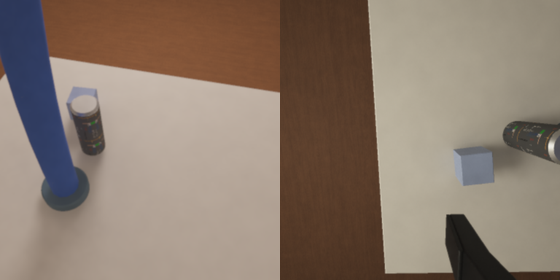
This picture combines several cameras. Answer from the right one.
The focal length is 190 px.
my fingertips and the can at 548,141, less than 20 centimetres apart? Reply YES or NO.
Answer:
NO
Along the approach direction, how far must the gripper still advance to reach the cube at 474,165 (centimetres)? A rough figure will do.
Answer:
About 24 centimetres.
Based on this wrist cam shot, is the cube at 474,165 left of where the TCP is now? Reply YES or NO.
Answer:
NO
